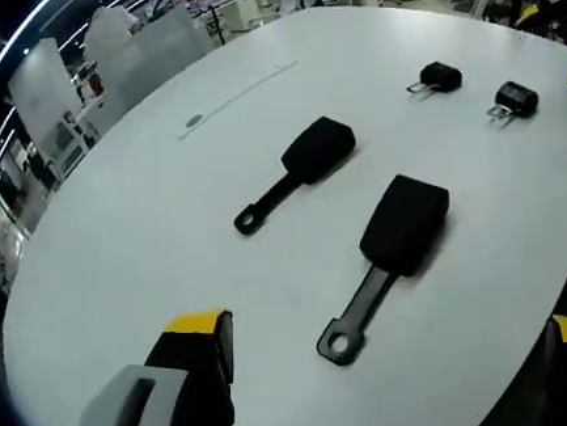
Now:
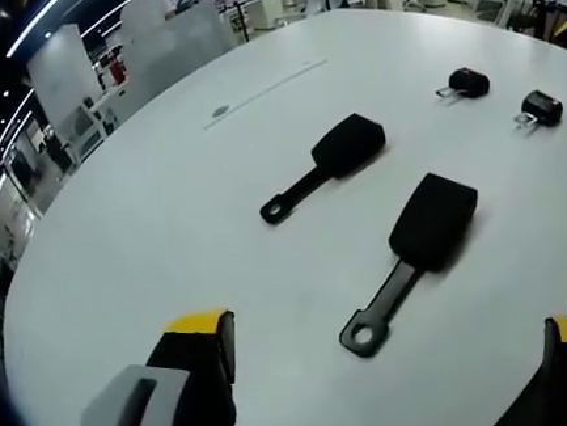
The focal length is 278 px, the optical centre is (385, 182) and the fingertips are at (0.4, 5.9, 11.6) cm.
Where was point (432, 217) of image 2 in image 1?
[403, 220]
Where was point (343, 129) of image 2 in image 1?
[312, 133]
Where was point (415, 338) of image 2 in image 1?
[393, 344]
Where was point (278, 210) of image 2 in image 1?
[251, 220]
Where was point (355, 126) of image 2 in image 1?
[324, 130]
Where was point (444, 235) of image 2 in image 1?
[416, 238]
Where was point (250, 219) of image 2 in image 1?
[224, 230]
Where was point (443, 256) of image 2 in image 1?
[416, 259]
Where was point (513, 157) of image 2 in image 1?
[488, 153]
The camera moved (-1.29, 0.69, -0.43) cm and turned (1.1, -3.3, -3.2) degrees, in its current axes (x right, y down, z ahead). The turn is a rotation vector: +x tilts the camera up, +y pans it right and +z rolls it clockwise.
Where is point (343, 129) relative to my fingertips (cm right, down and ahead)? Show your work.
Same point in image 1: (312, 133)
Lens distortion: too large to triangulate
Depth by eye ≈ 30.1 cm
Right of the camera ≈ -4.6 cm
Down from the camera ≈ -5.9 cm
From the fingertips = (right, down, depth) − fingertips = (-4.6, -5.9, 30.1) − (0.4, 5.9, 11.6) = (-5.0, -11.8, 18.5) cm
Between the fingers? no
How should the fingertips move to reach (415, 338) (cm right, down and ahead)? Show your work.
Same point in image 1: (393, 344)
Lens distortion: too large to triangulate
Depth by eye ≈ 17.3 cm
Right of the camera ≈ 2.1 cm
Down from the camera ≈ 11.0 cm
From the fingertips = (right, down, depth) − fingertips = (2.1, 11.0, 17.3) − (0.4, 5.9, 11.6) = (1.7, 5.1, 5.7) cm
Between the fingers? no
